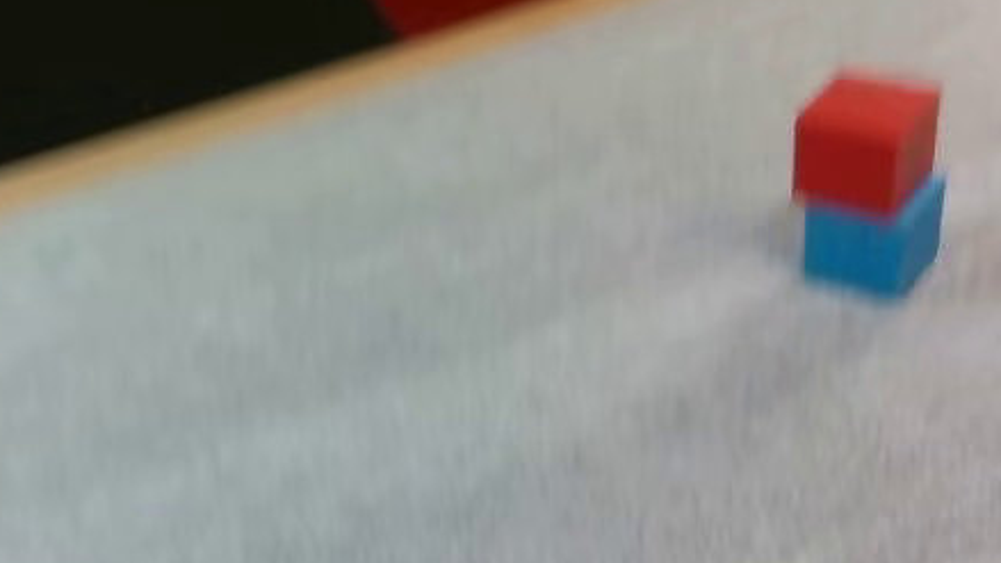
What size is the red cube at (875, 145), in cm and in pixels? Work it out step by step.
Actual span ≈ 5.2 cm
Edge pixels: (797, 133), (932, 154)
Apparent span = √((932 - 797)² + (154 - 133)²) = 137 px
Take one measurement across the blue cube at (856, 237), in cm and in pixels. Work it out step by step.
Actual span ≈ 5.1 cm
Edge pixels: (806, 237), (938, 237)
Apparent span = 938 - 806 = 132 px
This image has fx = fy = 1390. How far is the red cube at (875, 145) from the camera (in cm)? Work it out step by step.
Distance = focal length · actual span / apparent span = 1390 · 5.2 / 137 = 52.8 cm
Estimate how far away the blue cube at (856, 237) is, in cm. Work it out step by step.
Distance = focal length · actual span / apparent span = 1390 · 5.1 / 132 = 53.7 cm
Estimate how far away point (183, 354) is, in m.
0.598
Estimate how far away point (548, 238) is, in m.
0.620
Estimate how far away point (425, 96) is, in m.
0.747
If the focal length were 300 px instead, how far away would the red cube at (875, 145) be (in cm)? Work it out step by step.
Distance = focal length · actual span / apparent span = 300 · 5.2 / 137 = 11.4 cm
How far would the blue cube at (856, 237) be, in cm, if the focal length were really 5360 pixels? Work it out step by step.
Distance = focal length · actual span / apparent span = 5360 · 5.1 / 132 = 207.1 cm
